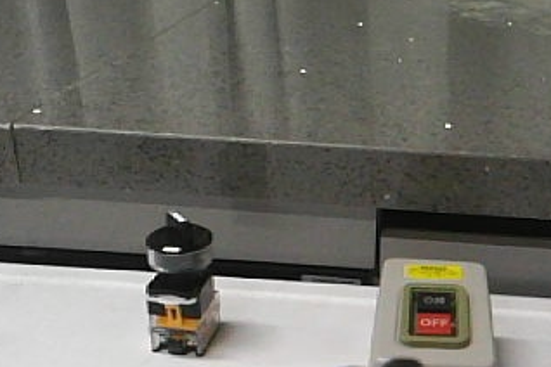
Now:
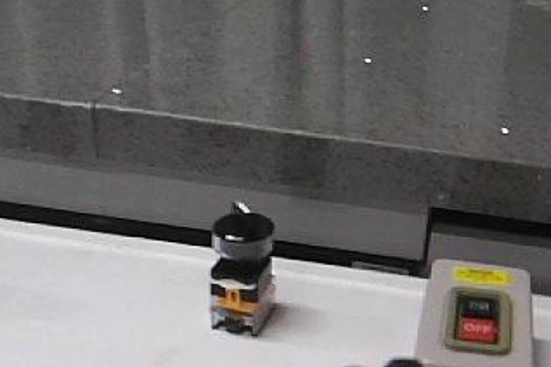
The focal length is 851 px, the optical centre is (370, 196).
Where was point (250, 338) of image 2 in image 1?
[194, 358]
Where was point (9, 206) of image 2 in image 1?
out of view
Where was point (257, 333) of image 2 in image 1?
[202, 353]
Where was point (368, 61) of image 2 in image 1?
[303, 72]
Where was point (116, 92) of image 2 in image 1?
[37, 112]
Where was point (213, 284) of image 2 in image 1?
[151, 302]
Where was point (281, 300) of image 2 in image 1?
[226, 318]
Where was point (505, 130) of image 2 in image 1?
[448, 126]
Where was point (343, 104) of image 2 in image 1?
[281, 112]
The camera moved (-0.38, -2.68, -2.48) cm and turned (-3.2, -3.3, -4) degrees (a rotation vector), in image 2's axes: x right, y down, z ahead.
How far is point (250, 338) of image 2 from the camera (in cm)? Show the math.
In image 1: (194, 358)
Lens distortion: small
With the camera's turn undone = (194, 358) rotated by (3.2, 3.3, 4) degrees = (237, 297)
Disparity in y = 297 - 338 = -41 px
Pixels from centre = 297 - 196 = 101 px
Depth = (focal length * move down - pixels from centre * move ahead) / disparity = (851 * (-2.68) - 101 * (-2.48)) / (-41) = (-2280.68 - (-250.48)) / (-41) = -2030.2 / (-41) = 49.5 cm
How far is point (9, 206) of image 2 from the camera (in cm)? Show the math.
In image 1: out of view, so can't triangulate
Estimated depth: about 60.5 cm
